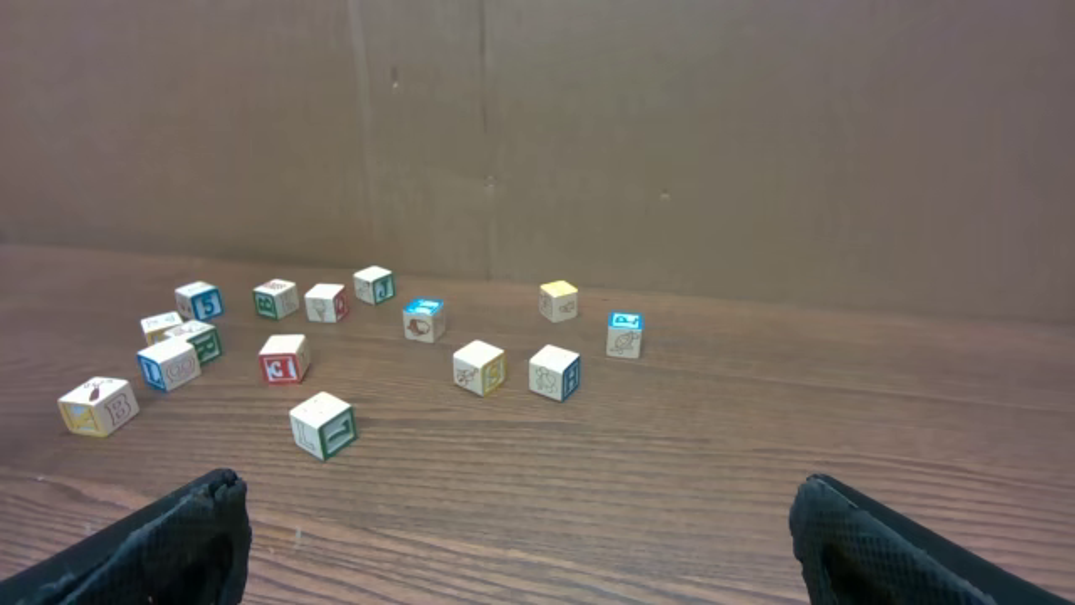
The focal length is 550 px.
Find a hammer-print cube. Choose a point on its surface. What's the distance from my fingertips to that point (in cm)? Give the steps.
Where the fingertips would meet: pixel (531, 500), depth ≈ 9.5 cm
Hammer-print cube: pixel (286, 352), depth ≈ 44.3 cm
Ahead = object depth − fingertip depth = 44.3 − 9.5 = 34.8 cm
Right of the fingertips ≈ -20.1 cm
Down from the fingertips ≈ 0.7 cm
Distance = √(ahead² + right² + down²) = √(34.8² + (-20.1)² + 0.7²) = 40.2 cm
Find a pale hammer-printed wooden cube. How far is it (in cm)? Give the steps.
Location: (98, 405)
Edge pixels: (85, 384), (113, 430)
Apparent size = √((113 − 85)² + (430 − 384)²) = 54 px
Real size ≈ 3.9 cm
Depth = focal length × real size ÷ apparent size = 550 × 3.9 ÷ 54 = 39.7 cm
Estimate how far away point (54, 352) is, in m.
0.499
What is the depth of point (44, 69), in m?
0.667
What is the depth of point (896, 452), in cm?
38.1
